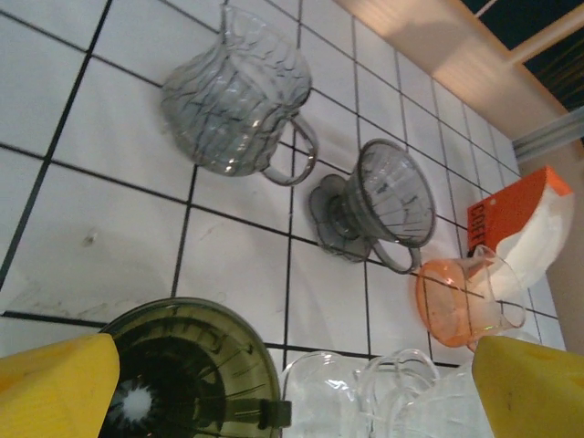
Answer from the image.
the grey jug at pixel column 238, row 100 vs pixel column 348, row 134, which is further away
My answer is pixel column 348, row 134.
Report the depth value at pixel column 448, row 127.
Estimated at 0.634 metres.
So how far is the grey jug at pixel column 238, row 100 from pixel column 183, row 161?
About 0.080 metres, straight-line.
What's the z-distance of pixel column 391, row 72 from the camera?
It's 0.574 metres away.
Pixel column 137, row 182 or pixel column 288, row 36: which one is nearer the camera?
Pixel column 137, row 182 is closer to the camera.
